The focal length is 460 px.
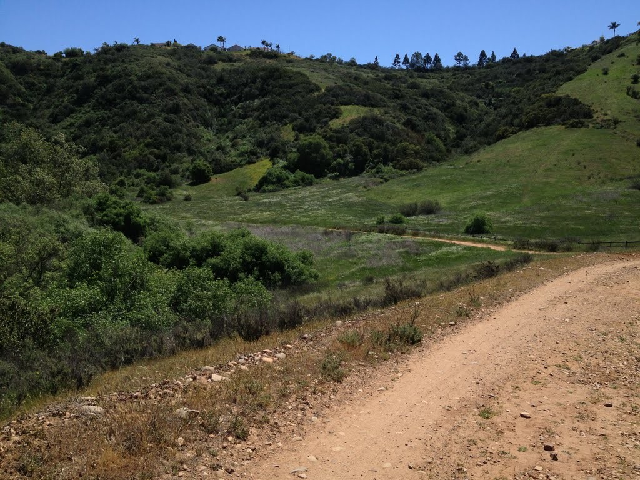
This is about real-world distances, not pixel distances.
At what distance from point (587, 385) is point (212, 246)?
21.0m

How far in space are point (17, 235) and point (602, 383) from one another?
2201cm

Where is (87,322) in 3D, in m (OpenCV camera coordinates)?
(-7.06, 2.49, 13.99)

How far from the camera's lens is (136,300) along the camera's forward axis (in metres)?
15.6

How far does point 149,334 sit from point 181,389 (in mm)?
5996

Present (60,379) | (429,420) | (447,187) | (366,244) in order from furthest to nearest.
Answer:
(447,187) > (366,244) > (60,379) > (429,420)

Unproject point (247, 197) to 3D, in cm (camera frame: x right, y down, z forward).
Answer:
(-1175, -691, 7444)

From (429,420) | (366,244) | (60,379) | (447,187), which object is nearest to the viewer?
(429,420)

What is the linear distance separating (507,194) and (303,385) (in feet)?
179

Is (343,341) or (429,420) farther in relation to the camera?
(343,341)

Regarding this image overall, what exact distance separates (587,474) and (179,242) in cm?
2415

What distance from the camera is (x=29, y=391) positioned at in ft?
27.2

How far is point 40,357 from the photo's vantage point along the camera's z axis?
1063cm

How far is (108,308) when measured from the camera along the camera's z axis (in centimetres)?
1510

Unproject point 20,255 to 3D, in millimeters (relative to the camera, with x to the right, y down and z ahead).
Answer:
(-12353, 657, 19016)

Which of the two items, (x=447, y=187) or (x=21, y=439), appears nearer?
(x=21, y=439)

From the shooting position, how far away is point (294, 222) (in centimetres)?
4894

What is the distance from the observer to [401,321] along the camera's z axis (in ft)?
37.2

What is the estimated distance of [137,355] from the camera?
11.0 m

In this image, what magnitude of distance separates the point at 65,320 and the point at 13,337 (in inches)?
52.2

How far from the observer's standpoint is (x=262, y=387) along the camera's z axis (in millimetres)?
7406

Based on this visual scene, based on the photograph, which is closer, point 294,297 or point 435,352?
point 435,352

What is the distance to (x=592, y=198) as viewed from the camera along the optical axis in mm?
48594
